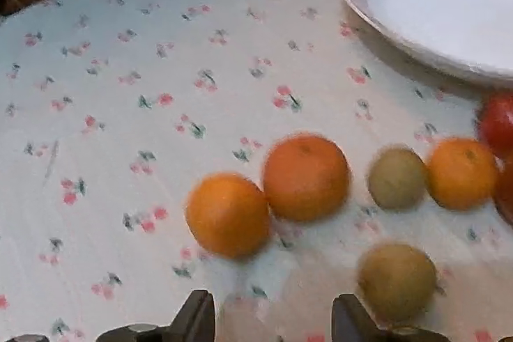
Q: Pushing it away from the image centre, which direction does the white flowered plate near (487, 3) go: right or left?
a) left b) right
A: b
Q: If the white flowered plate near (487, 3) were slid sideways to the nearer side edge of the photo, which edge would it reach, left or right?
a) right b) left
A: a
